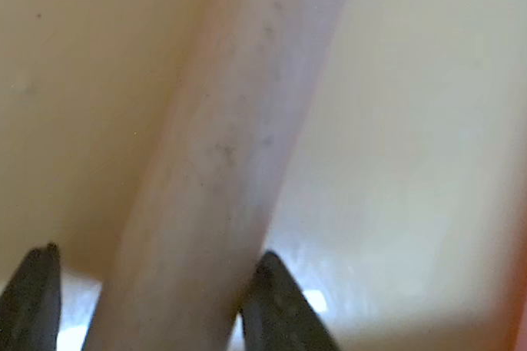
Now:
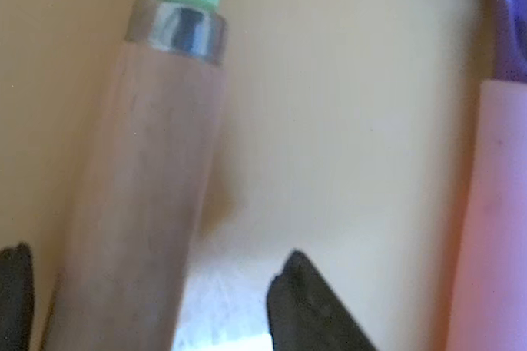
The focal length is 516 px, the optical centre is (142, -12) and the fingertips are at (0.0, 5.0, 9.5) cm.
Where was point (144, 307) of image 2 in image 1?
[251, 192]
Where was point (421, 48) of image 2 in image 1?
out of view
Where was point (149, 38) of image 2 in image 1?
out of view
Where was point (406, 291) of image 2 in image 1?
[490, 234]
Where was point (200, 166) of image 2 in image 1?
[322, 53]
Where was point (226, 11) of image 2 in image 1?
out of view
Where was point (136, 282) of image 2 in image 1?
[246, 159]
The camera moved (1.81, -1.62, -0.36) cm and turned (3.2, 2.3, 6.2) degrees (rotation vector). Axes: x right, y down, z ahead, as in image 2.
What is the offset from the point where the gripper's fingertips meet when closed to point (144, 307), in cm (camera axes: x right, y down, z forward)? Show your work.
Same point in image 1: (251, 192)
Lens distortion: small
With the camera's turn undone = (251, 192) rotated by (-3.2, -2.3, -6.2) degrees = (255, 212)
Parallax in x = 255 - 144 = 111 px
Pixels from centre = 255 - 142 = 113 px
Depth = (focal length * move right - pixels from centre * move ahead) / parallax = (516 * 1.81 - 113 * (-0.36)) / 111 = (933.96 - (-40.68)) / 111 = 974.64 / 111 = 8.8 cm
Right of the camera ≈ 0.0 cm
Down from the camera ≈ 5.1 cm
From the fingertips = (right, down, depth) - fingertips = (0.0, 5.1, 8.8) - (0.0, 5.0, 9.5) = (0.0, 0.1, -0.7) cm
If I closed now, would that point be between the fingertips? yes
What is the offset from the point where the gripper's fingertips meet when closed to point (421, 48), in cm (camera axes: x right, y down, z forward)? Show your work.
Same point in image 1: out of view, so can't triangulate
Estimated depth ≈ 12.2 cm
Right of the camera = (x - centre x) * depth / focal length = (421 - 142) * 12.2 / 516 = 6.6 cm
Down from the camera = (y - centre y) * depth / focal length = (48 - (-12)) * 12.2 / 516 = 1.4 cm
From the fingertips = (right, down, depth) - fingertips = (6.6, 1.4, 12.2) - (0.0, 5.0, 9.5) = (6.6, -3.6, 2.7) cm
If I closed now, would that point be between the fingertips? no
